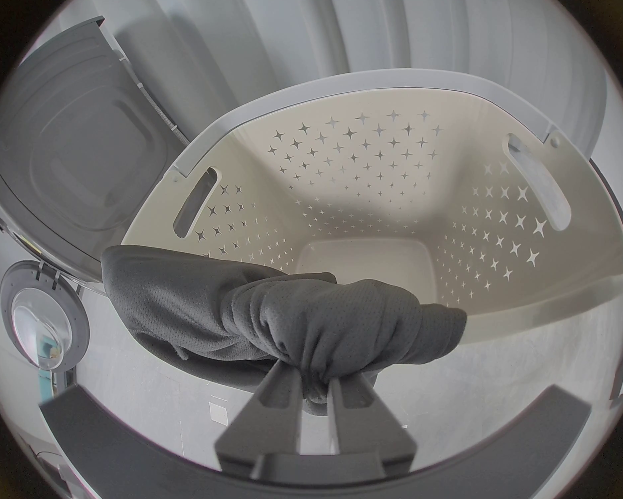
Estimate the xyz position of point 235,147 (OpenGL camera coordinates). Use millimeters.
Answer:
(-114, 154, -225)

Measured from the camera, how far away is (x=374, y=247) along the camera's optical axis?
0.405m

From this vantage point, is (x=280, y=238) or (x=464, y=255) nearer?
(x=464, y=255)

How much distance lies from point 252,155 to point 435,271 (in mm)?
420

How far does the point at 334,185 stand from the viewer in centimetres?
29.0

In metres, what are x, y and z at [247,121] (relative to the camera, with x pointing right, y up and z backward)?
(-0.093, 0.185, -0.207)

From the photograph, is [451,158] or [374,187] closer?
[451,158]

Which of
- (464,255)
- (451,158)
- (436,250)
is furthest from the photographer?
(436,250)

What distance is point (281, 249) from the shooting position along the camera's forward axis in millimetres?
368

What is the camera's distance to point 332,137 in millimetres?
214

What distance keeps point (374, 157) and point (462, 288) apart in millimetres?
246

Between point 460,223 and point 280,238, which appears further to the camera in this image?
point 280,238

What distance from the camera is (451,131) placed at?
157mm

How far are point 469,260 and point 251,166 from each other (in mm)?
370

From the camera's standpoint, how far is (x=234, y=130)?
0.211 m

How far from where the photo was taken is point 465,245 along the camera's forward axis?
0.215 meters

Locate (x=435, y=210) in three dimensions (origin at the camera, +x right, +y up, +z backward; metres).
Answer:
(0.225, 0.071, -0.270)

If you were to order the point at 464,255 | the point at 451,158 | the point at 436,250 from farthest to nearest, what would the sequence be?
the point at 436,250 → the point at 464,255 → the point at 451,158

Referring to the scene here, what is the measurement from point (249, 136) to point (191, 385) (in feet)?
2.160

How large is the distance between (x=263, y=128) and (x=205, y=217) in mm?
149

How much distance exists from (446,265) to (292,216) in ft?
1.067

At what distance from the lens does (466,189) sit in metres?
0.191

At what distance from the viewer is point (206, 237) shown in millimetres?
202
